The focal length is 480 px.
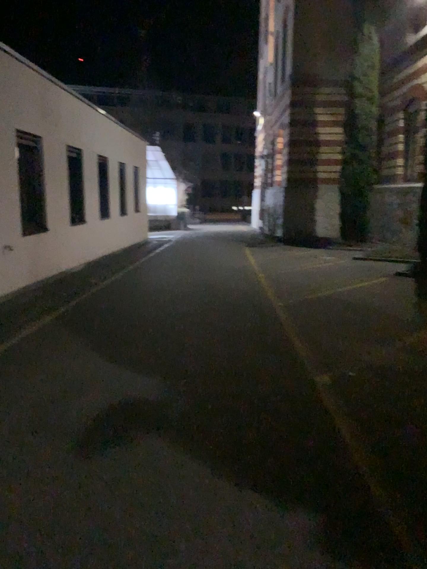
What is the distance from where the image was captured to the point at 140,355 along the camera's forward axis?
4977 millimetres

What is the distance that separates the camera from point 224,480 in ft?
8.77

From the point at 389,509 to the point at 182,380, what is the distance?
223 centimetres

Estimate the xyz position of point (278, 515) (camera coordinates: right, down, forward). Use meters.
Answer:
(0.32, 1.18, 2.36)

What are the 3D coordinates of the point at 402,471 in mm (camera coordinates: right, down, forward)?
(1098, 1116, 2748)

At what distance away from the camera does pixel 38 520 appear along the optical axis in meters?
2.33

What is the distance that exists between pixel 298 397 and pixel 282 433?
64 cm

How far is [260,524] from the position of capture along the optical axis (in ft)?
7.50

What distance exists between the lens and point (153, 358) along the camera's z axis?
491 cm

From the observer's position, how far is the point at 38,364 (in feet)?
15.8

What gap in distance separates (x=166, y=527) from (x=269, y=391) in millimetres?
1882

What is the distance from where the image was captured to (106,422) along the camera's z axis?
3.43 m

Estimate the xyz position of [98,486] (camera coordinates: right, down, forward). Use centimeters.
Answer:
(-63, 115, 261)

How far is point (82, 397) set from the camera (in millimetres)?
3893

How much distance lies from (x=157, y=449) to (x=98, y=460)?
0.37m

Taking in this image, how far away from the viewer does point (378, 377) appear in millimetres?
4281
